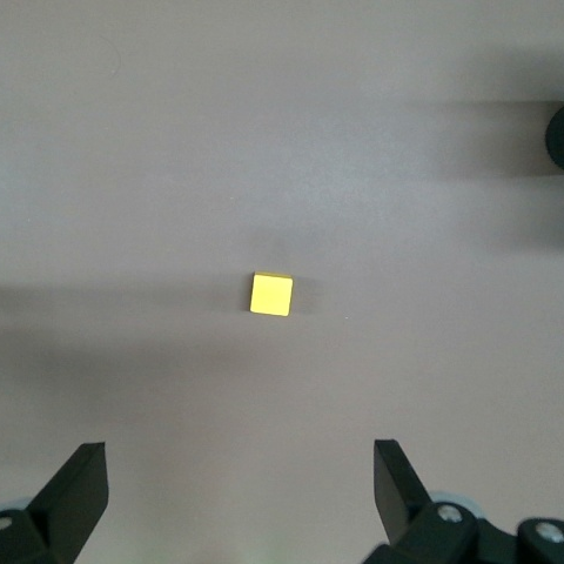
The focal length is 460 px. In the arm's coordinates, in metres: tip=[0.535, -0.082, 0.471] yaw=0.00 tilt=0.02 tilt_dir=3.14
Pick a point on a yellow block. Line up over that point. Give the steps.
Yellow block: at (272, 288)
Going straight down, the gripper lands at: (267, 291)
Gap right in the picture ≈ 0.006 m
Gap up in the picture ≈ 0.004 m
Picture right, in the arm's axes = (cos(yaw), sin(yaw)) = (cos(0.00), sin(0.00)) = (1.000, 0.000)
Picture up, in the arm's axes = (-sin(yaw), cos(yaw)) = (0.000, 1.000)
Move = gap right × picture right + gap up × picture up = 0.006 × (1.000, 0.000) + 0.004 × (0.000, 1.000) = (0.006, 0.004) m
Target = tip + move = (0.535, -0.082) + (0.006, 0.004) = (0.541, -0.078) m
Distance to move = √(0.006² + 0.004²) = 0.007 m
Already lined up (within 0.02 m)? 0.007 < 0.02, so yes
